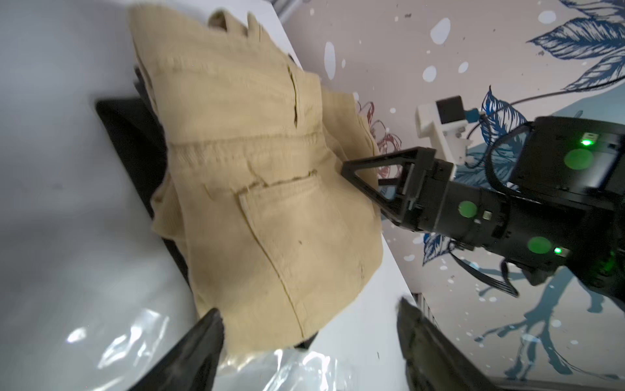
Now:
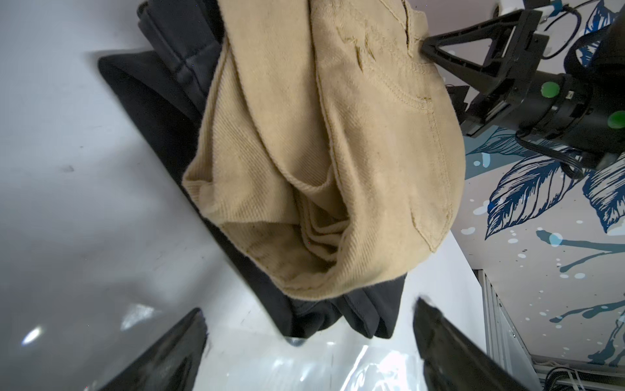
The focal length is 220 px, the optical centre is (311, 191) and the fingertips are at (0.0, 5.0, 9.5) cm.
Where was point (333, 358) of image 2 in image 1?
[263, 357]
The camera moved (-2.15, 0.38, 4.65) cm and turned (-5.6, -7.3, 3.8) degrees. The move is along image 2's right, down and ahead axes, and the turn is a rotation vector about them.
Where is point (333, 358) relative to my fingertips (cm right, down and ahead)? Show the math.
Match in image 1: (263, 357)
Lens distortion: small
Corrected for the turn = (263, 357) rotated by (5.6, 7.3, -3.8) degrees = (303, 325)
Disparity in y = 325 - 358 = -33 px
Pixels from centre = 325 - 191 = 134 px
Depth = (focal length · move down - pixels from centre · move ahead) / disparity = (220 · 0.38 - 134 · 4.65) / (-33) = (83.6 - 623.1) / (-33) = -539.5 / (-33) = 16.3 cm
Right of the camera ≈ 1.7 cm
Down from the camera ≈ 11.7 cm
Offset = (right, down, depth) - fingertips = (1.7, 11.7, 16.3) - (0.0, 5.0, 9.5) = (1.7, 6.7, 6.8) cm
Between the fingers? no
